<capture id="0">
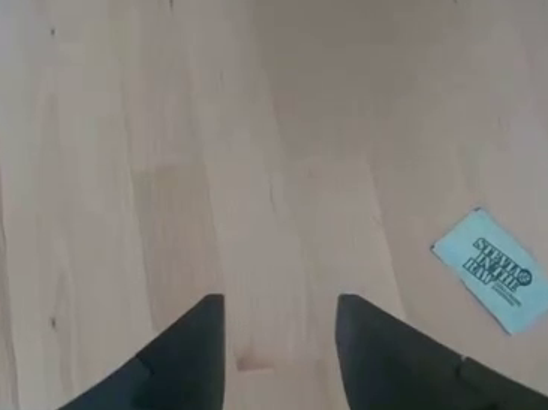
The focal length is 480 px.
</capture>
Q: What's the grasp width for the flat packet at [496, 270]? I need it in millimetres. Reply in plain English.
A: The span of the flat packet at [496, 270] from edge to edge is 36mm.
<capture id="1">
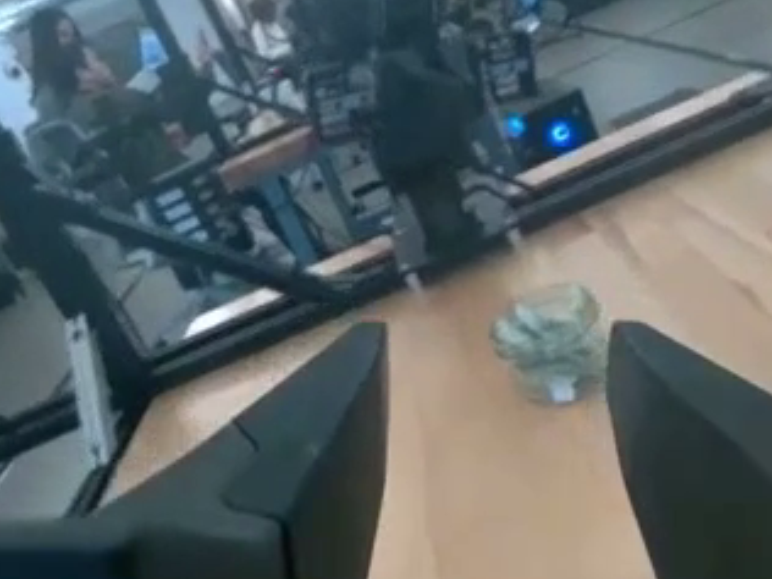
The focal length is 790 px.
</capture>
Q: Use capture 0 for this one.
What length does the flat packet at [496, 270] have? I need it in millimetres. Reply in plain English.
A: The physical length of the flat packet at [496, 270] comes to roughly 61mm.
